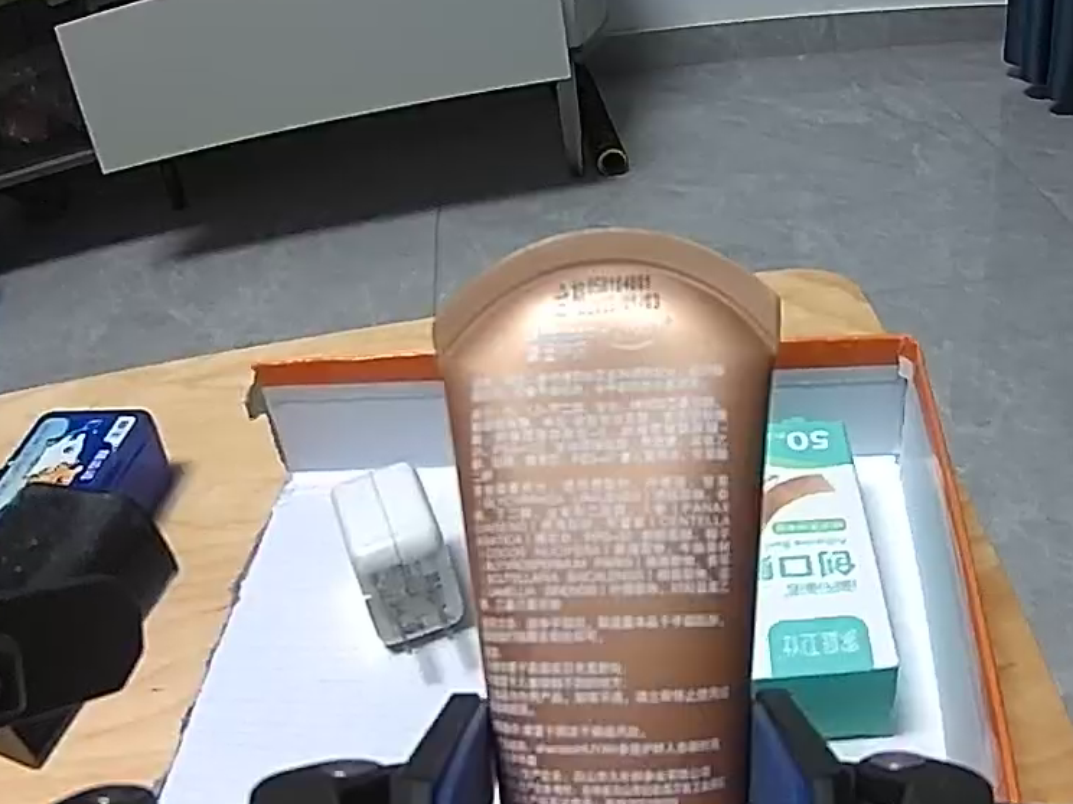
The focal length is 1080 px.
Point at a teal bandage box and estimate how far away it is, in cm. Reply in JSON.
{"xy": [825, 637], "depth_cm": 26.3}
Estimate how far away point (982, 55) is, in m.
1.64
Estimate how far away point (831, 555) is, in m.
0.28
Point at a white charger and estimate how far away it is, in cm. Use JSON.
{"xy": [401, 559], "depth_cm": 29.5}
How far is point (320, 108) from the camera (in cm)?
118.8
